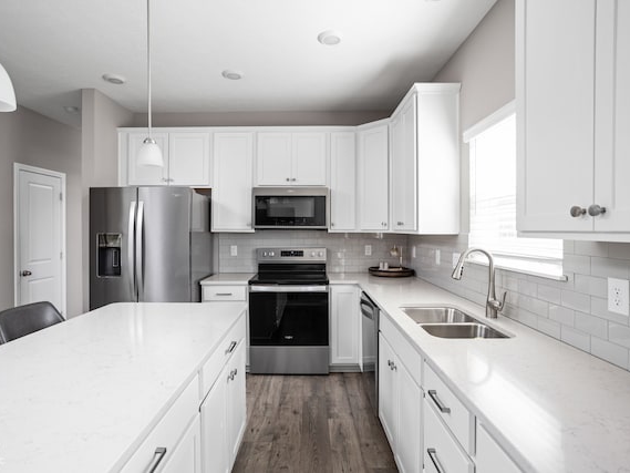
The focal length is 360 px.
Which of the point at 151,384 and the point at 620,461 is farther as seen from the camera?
the point at 151,384

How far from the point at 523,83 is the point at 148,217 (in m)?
2.77

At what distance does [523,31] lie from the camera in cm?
121

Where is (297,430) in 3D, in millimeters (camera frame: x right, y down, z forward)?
(-119, 1283, 2363)

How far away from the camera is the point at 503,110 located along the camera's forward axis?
6.18 feet

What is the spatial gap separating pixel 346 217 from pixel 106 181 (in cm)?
235

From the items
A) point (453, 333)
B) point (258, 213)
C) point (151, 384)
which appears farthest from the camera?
point (258, 213)

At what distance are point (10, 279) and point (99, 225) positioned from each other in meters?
1.50

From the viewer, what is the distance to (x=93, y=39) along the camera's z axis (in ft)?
7.91

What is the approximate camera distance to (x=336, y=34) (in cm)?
235

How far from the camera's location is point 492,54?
2064mm

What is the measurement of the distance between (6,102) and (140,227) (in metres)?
1.92

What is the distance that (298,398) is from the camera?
9.25ft

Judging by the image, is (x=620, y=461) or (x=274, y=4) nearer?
(x=620, y=461)

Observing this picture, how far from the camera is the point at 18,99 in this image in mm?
3513

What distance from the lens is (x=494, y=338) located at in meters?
1.69

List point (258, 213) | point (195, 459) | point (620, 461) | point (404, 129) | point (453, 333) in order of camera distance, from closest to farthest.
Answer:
point (620, 461)
point (195, 459)
point (453, 333)
point (404, 129)
point (258, 213)

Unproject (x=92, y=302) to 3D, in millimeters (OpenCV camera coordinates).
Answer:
(-1898, 566, 3006)

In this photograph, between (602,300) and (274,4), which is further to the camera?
(274,4)

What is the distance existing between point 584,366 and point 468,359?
0.37 metres

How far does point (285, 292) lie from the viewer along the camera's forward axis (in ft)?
10.6

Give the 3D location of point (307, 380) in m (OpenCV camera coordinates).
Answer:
(-0.07, 1.28, 3.18)

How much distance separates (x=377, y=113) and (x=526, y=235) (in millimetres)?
2940
